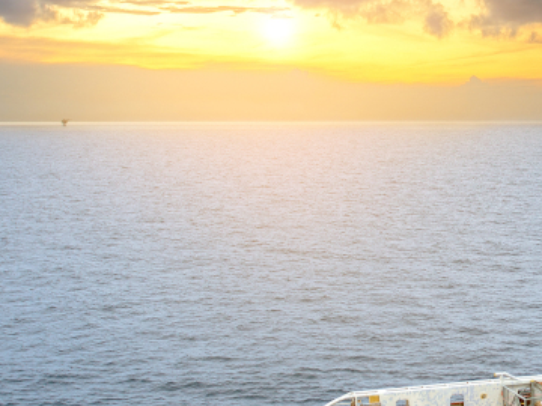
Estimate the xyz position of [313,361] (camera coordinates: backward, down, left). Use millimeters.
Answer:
(-70043, 11792, -3176)

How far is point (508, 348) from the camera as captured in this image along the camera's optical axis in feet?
231

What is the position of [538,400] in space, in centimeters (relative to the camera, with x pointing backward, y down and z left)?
(-5174, 1118, -1507)

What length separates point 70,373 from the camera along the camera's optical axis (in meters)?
68.6

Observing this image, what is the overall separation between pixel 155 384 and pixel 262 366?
8.01 metres

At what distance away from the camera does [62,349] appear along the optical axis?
2969 inches

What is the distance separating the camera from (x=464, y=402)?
5186cm

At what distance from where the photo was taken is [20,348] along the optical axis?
76157 mm

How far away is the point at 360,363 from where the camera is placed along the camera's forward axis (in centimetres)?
6873

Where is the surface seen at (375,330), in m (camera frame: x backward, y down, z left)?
(-77.83, 10.53, -8.63)

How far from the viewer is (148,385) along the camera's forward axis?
65416mm

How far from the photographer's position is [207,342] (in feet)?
252

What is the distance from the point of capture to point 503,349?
70214 millimetres
